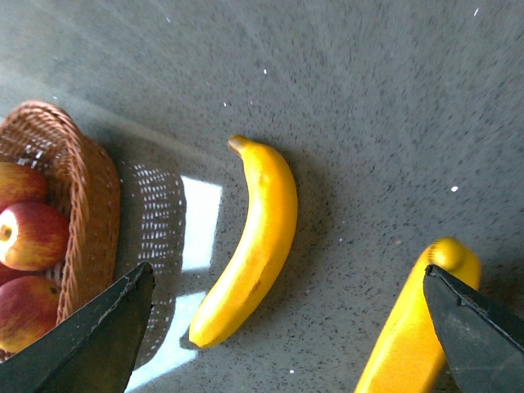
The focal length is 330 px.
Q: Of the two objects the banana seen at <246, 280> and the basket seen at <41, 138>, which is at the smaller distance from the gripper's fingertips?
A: The banana.
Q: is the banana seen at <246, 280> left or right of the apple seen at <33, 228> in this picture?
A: Right.
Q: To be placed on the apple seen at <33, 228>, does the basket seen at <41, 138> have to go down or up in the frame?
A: Down.
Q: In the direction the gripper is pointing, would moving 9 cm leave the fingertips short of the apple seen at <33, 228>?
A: Yes.
